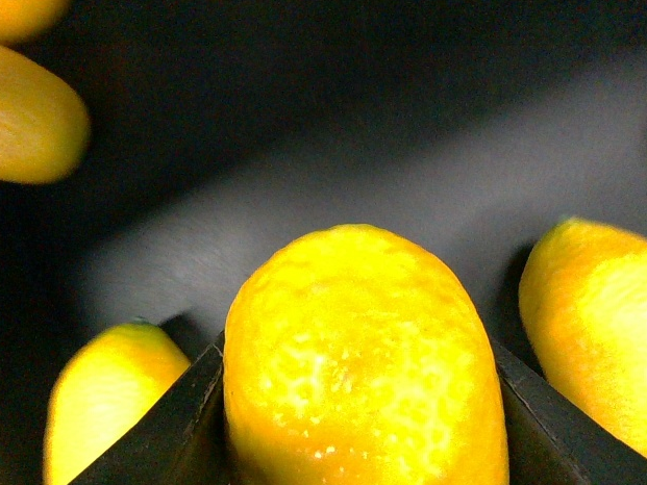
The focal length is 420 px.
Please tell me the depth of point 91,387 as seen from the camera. 14.0 cm
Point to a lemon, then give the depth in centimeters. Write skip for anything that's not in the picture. 357,343, 6.5 cm
